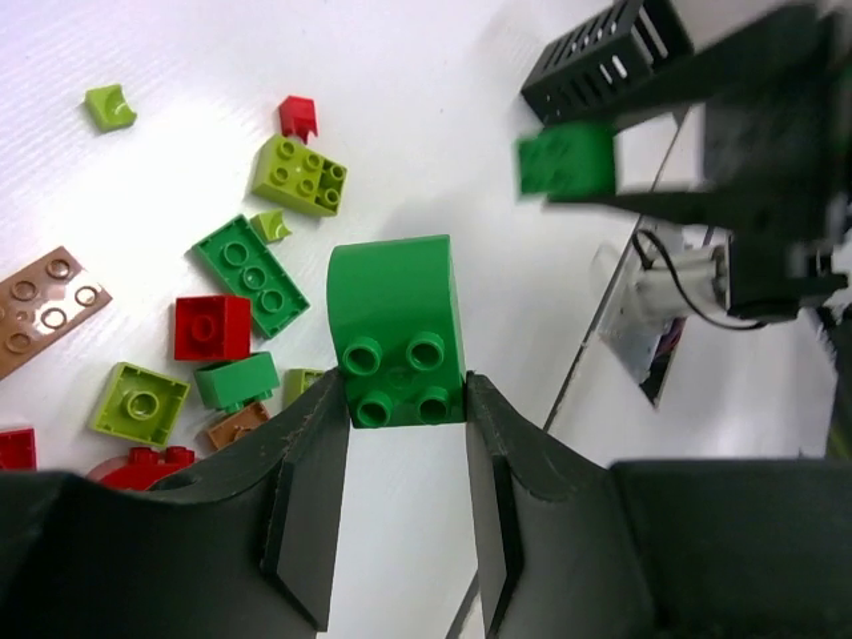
- If a tape measure were stretched from the green lego at (394,325) to the red lego at (214,322), which way would it unroll in the image, left or right?
- Left
- If the wrist camera rolled 180 degrees about its lens axis, on which side of the red lego at (214,322) would the green lego at (394,325) appear, right or left?
- Left
